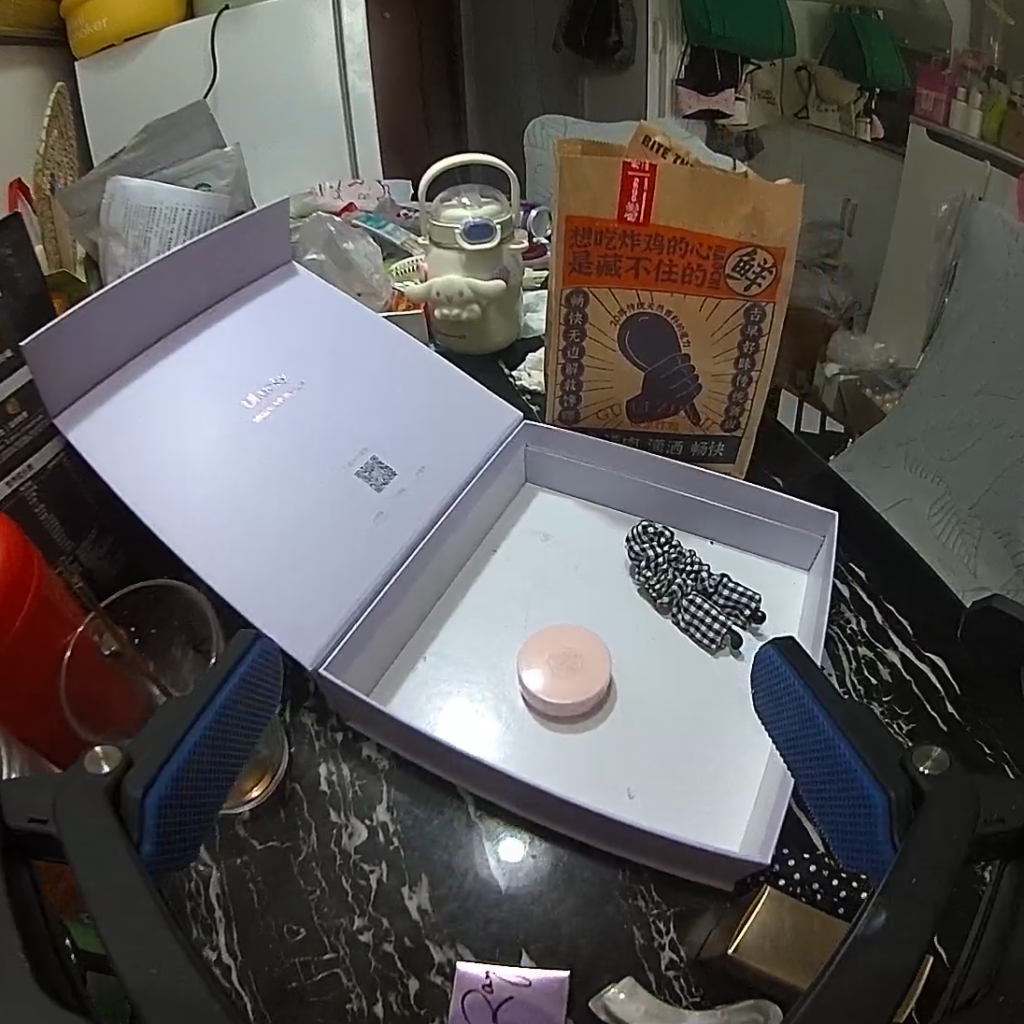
<question>The pink round compact at <562, 662> from the brown paper bag at <672, 266>, distance in mm? Roughly is fine. Number only.</question>
<answer>234</answer>
<question>With the gripper opened to 30 millimetres, will the pink round compact fit between the fingers?</question>
<answer>no</answer>
